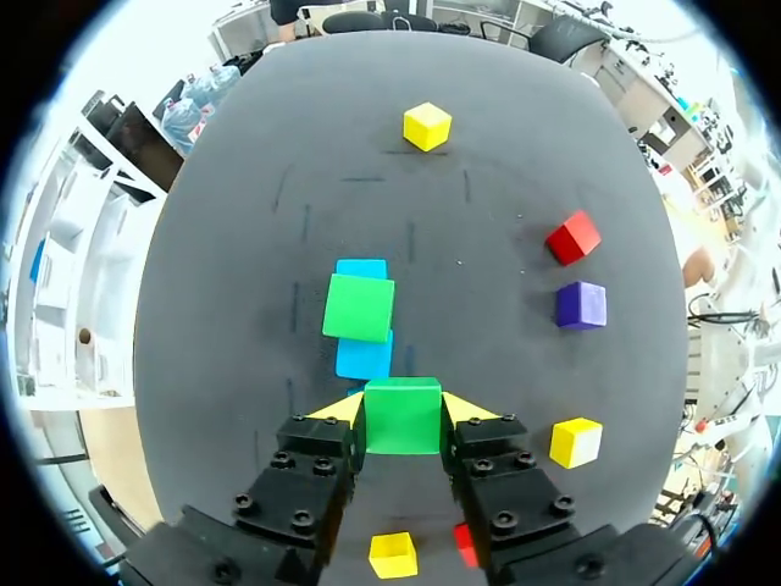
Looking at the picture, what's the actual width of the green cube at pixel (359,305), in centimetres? 3.1 centimetres
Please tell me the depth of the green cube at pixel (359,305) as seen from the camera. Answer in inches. The green cube at pixel (359,305) sits about 4.6 inches away.
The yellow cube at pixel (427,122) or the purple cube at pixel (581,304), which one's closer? The purple cube is closer to the camera.
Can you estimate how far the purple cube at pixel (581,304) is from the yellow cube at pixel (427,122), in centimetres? Around 18.4 centimetres.
